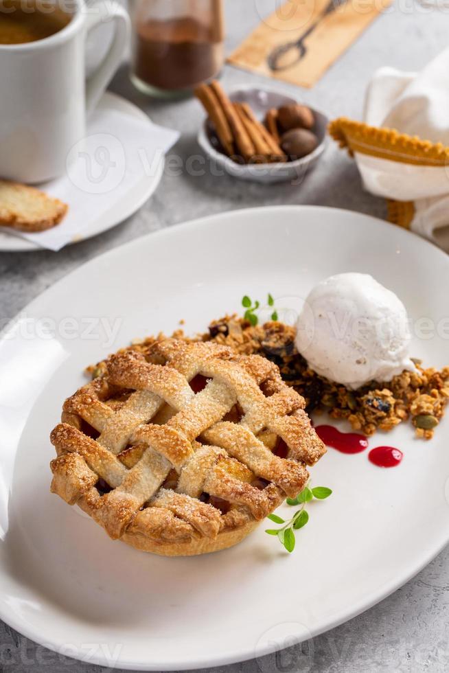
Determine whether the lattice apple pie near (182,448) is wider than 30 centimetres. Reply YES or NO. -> NO.
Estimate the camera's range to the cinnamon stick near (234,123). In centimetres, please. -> 77.5
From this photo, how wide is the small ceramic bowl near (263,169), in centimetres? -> 7.8
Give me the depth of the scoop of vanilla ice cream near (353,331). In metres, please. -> 0.631
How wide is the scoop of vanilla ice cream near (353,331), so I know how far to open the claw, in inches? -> 2.1
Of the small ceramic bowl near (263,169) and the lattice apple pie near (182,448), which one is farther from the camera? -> small ceramic bowl
